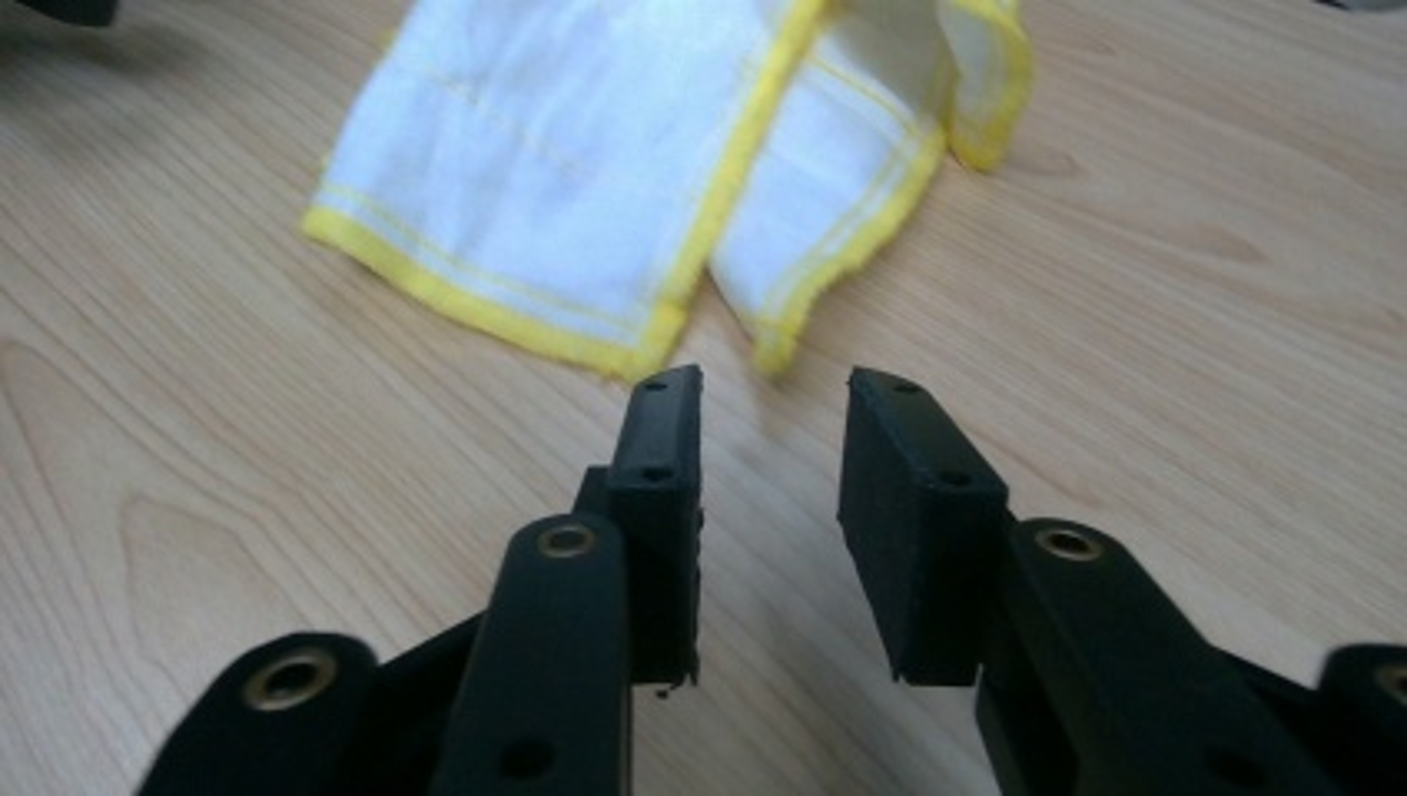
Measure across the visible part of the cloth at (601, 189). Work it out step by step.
Real size ≈ 14.6 cm
Opposite edges: (320, 189), (924, 189)
Apparent size = 924 - 320 = 604 px
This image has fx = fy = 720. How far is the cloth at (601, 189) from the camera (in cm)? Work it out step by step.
Distance from the camera = focal length · real size / apparent size = 720 · 14.6 / 604 = 17.4 cm
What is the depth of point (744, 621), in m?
0.13
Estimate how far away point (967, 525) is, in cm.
7.2
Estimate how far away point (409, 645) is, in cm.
12.9
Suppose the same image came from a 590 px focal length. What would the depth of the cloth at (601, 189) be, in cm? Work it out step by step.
Distance from the camera = focal length · real size / apparent size = 590 · 14.6 / 604 = 14.3 cm
